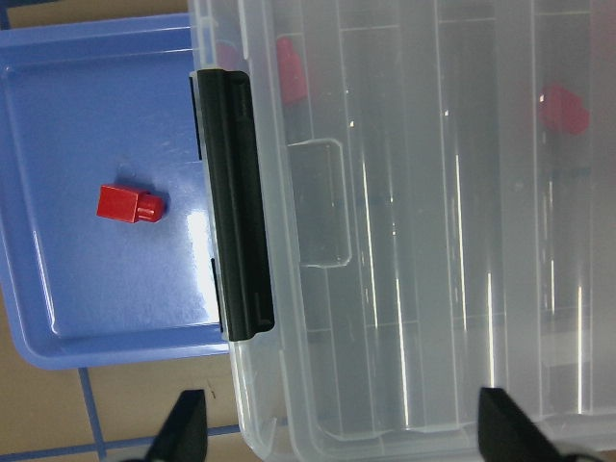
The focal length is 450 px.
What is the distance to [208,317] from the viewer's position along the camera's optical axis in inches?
19.00

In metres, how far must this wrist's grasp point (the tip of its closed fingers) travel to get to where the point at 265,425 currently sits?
0.188

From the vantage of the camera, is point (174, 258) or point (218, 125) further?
point (174, 258)

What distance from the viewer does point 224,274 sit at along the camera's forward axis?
299mm

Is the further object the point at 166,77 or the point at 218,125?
the point at 166,77

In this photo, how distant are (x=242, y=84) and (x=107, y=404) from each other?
402 mm

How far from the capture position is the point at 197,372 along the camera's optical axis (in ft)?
1.618

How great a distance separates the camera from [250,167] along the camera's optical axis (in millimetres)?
296

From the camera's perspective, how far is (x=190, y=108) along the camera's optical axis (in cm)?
44.8

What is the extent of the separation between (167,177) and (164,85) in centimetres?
9.2

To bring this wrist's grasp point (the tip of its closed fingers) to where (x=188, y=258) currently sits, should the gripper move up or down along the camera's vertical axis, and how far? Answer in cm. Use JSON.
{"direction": "up", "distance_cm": 2.9}

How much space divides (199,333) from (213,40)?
1.012 feet

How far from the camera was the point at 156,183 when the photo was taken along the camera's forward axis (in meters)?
0.459

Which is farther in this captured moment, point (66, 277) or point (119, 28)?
point (66, 277)

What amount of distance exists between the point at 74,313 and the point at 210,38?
34.6 cm

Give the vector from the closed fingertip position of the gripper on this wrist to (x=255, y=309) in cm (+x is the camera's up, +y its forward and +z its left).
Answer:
(0.4, 14.6, 5.1)

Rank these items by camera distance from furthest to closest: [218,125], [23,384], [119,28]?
[23,384], [119,28], [218,125]

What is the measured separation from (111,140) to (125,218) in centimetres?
8.5

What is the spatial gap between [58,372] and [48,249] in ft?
0.457

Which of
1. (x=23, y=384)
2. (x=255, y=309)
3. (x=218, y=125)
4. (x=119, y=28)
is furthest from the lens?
(x=23, y=384)

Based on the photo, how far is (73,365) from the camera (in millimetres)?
468

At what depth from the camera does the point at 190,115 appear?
17.67 inches

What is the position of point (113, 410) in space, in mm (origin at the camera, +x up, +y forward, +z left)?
(-202, 499, 223)

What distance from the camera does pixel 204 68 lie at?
0.280 metres

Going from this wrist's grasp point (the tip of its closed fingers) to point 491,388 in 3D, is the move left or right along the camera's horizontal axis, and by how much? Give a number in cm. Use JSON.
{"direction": "right", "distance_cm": 4.7}

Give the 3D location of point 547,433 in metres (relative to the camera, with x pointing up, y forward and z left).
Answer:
(-0.134, 0.293, -0.155)

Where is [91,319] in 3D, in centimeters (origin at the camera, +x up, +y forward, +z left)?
(-9.5, 48.0, 23.7)
